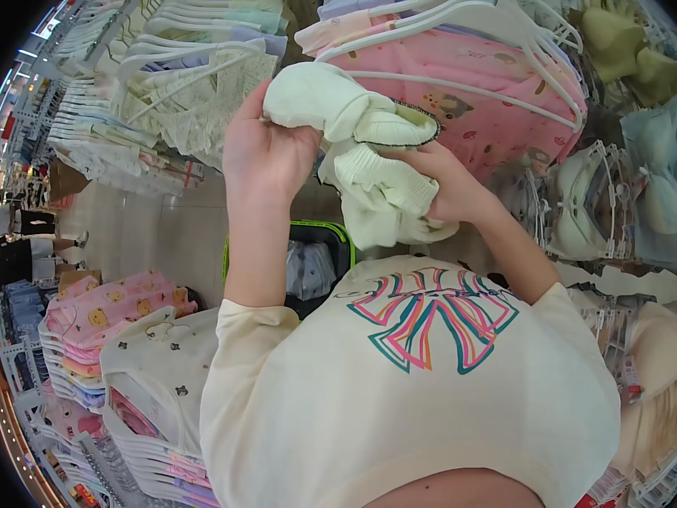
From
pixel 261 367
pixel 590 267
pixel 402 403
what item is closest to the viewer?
pixel 402 403

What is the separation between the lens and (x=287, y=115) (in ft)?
0.529

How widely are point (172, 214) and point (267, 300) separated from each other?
1.789m

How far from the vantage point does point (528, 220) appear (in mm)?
775

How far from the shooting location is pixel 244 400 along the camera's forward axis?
0.173m

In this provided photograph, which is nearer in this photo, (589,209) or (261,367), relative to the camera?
(261,367)

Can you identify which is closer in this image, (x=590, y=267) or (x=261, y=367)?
(x=261, y=367)

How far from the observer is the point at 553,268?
0.852ft

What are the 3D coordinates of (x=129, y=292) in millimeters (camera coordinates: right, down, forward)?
(-810, 138, 751)

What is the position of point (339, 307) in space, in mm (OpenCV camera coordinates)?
(0, 49, 235)

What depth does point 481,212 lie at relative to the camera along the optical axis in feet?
0.775

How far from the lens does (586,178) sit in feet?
1.378

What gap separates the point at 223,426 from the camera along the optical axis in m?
0.154

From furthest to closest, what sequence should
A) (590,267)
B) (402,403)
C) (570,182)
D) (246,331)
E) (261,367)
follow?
(590,267)
(570,182)
(246,331)
(261,367)
(402,403)

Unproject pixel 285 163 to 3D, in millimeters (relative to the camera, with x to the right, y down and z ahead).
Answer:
(-39, -65, 178)

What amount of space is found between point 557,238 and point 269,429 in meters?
0.766

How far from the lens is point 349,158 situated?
0.165 metres

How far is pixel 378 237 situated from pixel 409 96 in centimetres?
23.3

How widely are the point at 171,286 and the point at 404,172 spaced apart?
1118 millimetres

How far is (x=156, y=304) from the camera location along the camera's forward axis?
819mm

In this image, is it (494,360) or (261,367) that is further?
(261,367)

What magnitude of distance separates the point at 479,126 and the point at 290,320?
41.1 centimetres

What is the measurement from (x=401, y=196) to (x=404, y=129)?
59 millimetres
